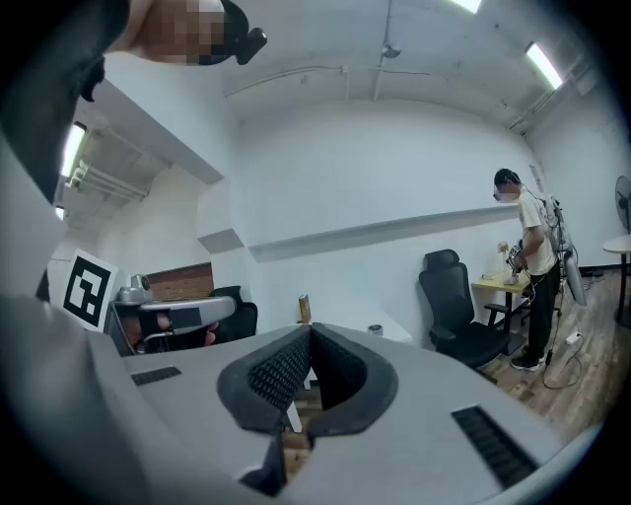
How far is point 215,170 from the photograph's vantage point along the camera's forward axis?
1034 mm

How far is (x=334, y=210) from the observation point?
3.911ft

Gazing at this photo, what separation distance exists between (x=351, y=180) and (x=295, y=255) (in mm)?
842

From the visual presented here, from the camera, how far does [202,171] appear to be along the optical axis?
0.995 meters

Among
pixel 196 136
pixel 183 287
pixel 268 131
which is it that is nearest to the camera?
pixel 196 136

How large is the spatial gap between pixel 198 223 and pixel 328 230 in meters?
1.163

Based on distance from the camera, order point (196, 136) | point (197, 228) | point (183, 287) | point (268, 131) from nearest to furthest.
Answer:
point (196, 136)
point (197, 228)
point (268, 131)
point (183, 287)

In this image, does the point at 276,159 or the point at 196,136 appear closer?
the point at 196,136

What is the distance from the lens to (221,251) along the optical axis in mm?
1252

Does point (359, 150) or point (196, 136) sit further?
point (359, 150)

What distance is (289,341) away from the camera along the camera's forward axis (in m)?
0.076

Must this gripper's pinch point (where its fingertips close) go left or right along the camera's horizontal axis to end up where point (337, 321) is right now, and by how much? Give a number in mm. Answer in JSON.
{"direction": "right", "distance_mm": 207}

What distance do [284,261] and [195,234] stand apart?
42.31 inches

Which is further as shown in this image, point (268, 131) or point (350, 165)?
point (268, 131)

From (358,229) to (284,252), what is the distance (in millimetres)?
713

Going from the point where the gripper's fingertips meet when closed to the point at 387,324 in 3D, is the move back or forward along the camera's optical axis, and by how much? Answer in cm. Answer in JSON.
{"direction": "forward", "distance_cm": 77.1}

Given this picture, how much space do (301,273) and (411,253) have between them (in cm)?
104.5

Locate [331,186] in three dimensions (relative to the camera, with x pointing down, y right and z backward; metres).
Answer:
(-0.538, 0.140, -1.215)

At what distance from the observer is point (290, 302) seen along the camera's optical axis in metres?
1.326

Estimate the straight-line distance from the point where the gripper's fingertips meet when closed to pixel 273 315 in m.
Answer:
1.406

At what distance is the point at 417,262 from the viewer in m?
1.236

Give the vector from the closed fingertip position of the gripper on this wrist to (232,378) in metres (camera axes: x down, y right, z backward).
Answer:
(-0.002, -0.026, 0.063)

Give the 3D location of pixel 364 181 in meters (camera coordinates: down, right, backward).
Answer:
(-0.587, 0.423, -1.191)

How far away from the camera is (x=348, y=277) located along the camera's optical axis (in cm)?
129.3

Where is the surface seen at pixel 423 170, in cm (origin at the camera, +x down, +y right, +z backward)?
(-76.5, 103.7, -114.6)

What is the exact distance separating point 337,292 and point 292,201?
889 millimetres

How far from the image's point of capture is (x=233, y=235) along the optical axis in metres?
1.142
